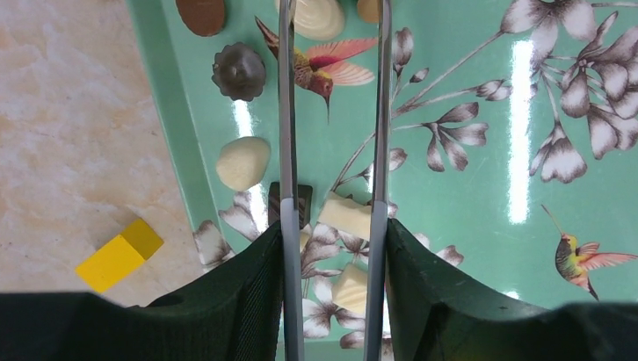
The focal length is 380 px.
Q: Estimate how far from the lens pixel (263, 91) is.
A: 21.0cm.
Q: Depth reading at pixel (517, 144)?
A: 21.7cm.
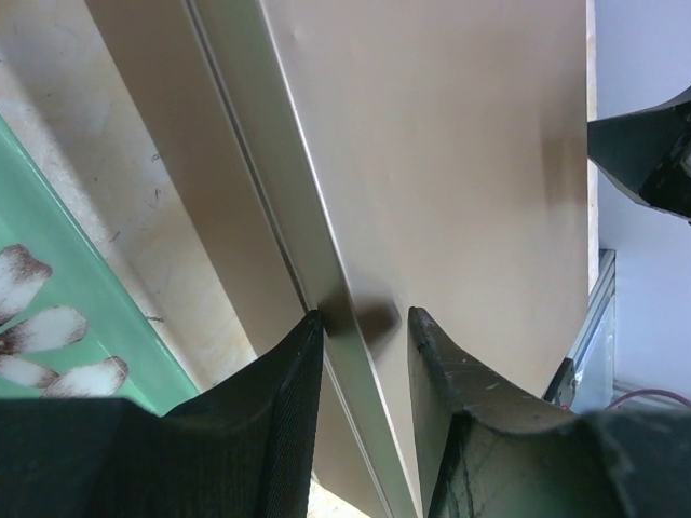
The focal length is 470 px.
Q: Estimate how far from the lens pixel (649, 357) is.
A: 75.2cm.
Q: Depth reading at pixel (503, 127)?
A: 17.6cm.
